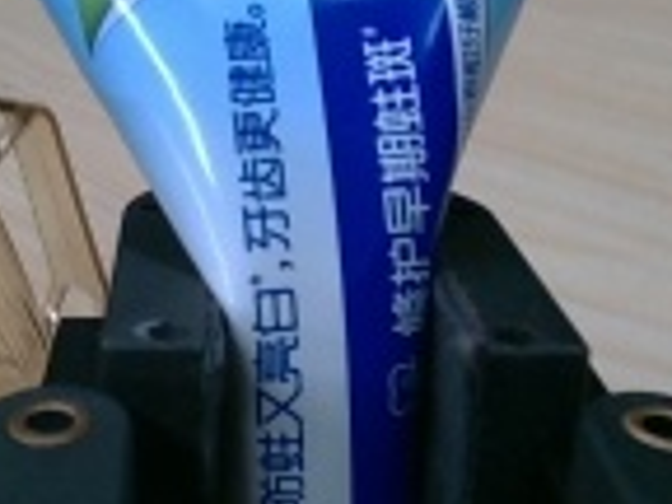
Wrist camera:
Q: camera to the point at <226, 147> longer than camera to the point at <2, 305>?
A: no
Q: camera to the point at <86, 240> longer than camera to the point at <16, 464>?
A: yes
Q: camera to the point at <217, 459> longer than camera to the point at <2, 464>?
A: yes
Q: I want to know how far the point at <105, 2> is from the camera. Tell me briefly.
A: Maybe 79 millimetres.
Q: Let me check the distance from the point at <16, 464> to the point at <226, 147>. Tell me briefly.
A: Around 30 millimetres, point to point.
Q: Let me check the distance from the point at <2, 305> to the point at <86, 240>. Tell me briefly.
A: Around 57 millimetres, point to point.
